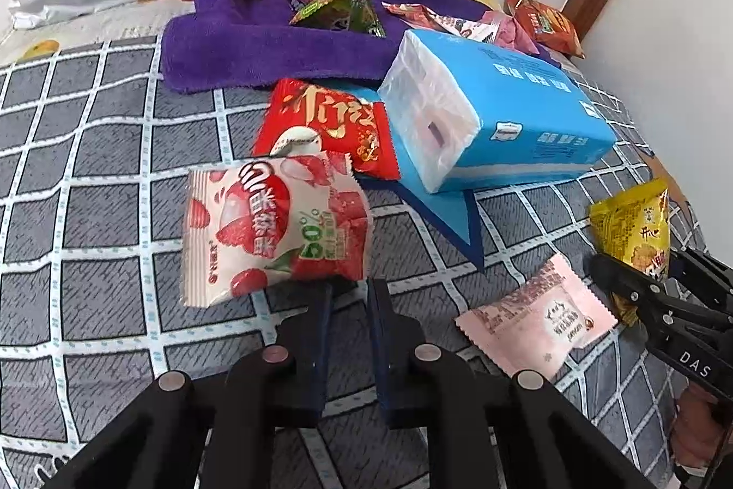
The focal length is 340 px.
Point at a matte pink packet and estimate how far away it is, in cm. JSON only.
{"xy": [540, 321], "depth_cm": 12.2}
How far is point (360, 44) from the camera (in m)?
0.19
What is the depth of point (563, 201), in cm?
20.7
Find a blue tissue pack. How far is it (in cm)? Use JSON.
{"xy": [496, 109], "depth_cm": 14.2}
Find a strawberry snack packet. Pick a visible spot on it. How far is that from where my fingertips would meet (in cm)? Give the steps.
Where the fingertips would meet: pixel (348, 291), depth ≈ 13.1 cm
Strawberry snack packet: pixel (273, 229), depth ≈ 10.4 cm
Forward = object depth - fingertip depth = 10.4 - 13.1 = -2.7 cm
Right of the fingertips ≈ -2.4 cm
Down from the fingertips ≈ -2.7 cm
Total distance = sqrt(forward^2 + right^2 + down^2) = sqrt((-2.7)^2 + (-2.4)^2 + (-2.7)^2) = 4.5 cm
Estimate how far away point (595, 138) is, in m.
0.17
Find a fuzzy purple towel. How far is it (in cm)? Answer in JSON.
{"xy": [246, 54], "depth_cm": 17.1}
